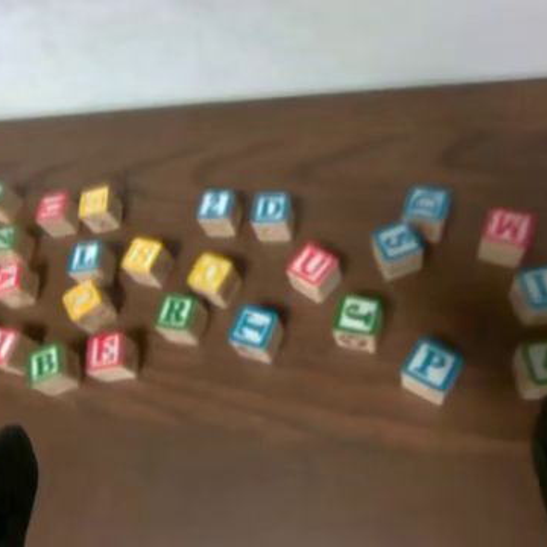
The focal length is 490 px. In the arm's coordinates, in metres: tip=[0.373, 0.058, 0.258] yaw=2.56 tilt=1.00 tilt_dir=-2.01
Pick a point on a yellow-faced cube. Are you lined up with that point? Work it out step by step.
Yellow-faced cube: at (213, 280)
Going straight down, the gripper lands at: (360, 540)
Gap right in the image ≈ -0.099 m
Gap up in the image ≈ 0.186 m
Image right, in the arm's axes = (cos(yaw), sin(yaw)) = (cos(2.56), sin(2.56)) = (-0.836, 0.549)
Image up, in the arm's axes = (-sin(yaw), cos(yaw)) = (-0.549, -0.836)
Move = gap right × image right + gap up × image up = -0.099 × (-0.836, 0.549) + 0.186 × (-0.549, -0.836) = (-0.019, -0.210) m
New position = tip + move = (0.373, 0.058) + (-0.019, -0.210) = (0.354, -0.152) m
Length of the move = √((-0.019)² + (-0.210)²) = 0.211 m
Lined up (within 0.02 m)? 0.211 ≥ 0.02, so no
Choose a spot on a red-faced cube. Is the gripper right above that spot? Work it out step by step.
Red-faced cube: at (506, 236)
Going straight down, the gripper lands at: (360, 540)
Gap right in the image ≈ 0.126 m
Gap up in the image ≈ 0.192 m
Image right, in the arm's axes = (cos(yaw), sin(yaw)) = (cos(2.56), sin(2.56)) = (-0.836, 0.549)
Image up, in the arm's axes = (-sin(yaw), cos(yaw)) = (-0.549, -0.836)
Move = gap right × image right + gap up × image up = 0.126 × (-0.836, 0.549) + 0.192 × (-0.549, -0.836) = (-0.211, -0.091) m
New position = tip + move = (0.373, 0.058) + (-0.211, -0.091) = (0.162, -0.033) m
Length of the move = √((-0.211)² + (-0.091)²) = 0.230 m
Lined up (within 0.02 m)? 0.230 ≥ 0.02, so no
